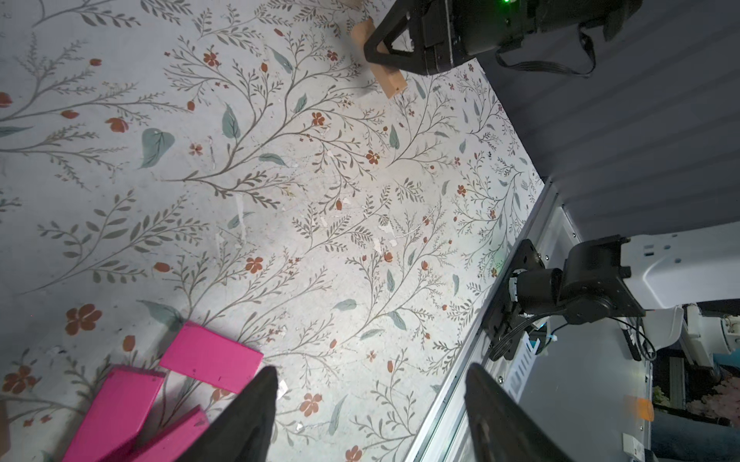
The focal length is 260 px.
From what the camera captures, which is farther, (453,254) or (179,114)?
(453,254)

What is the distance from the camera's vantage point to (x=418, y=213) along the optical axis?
33.7 centimetres

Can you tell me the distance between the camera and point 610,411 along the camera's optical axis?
1.670 ft

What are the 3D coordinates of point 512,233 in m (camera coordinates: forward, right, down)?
(0.449, 0.246, 0.006)

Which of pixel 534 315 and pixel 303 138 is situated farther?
pixel 534 315

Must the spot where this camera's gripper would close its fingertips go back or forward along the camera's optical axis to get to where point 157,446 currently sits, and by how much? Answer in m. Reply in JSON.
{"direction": "forward", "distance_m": 0.053}

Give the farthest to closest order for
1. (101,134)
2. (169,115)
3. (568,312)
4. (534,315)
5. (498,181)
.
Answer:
(498,181) > (534,315) > (568,312) > (169,115) > (101,134)

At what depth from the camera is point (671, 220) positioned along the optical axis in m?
0.493

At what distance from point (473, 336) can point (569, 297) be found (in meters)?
0.126

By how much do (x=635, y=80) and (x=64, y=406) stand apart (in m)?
0.738

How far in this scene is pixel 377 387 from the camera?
0.259 metres

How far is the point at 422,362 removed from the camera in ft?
0.963

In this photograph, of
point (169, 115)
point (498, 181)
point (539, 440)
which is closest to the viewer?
point (539, 440)

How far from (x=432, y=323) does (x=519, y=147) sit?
0.416 meters

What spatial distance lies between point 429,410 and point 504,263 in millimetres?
245

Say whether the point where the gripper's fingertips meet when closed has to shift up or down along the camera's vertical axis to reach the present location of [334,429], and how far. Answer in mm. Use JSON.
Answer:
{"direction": "down", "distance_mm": 114}

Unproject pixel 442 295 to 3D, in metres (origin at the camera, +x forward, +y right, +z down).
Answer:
(0.331, 0.092, 0.078)

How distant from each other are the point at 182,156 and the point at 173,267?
0.273 ft

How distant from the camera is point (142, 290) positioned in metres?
0.180

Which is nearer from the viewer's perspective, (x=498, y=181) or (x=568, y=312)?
(x=568, y=312)

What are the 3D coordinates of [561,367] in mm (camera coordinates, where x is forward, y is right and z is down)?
(446, 331, 222)

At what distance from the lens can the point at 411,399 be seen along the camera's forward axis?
10.90 inches

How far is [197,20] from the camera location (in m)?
0.237

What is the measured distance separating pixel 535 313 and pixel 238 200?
0.408 m

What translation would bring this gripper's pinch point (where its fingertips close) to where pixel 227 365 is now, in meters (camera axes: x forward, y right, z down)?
(0.090, -0.101, 0.041)

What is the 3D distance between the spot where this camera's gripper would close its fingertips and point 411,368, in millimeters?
214

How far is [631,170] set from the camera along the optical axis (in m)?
0.490
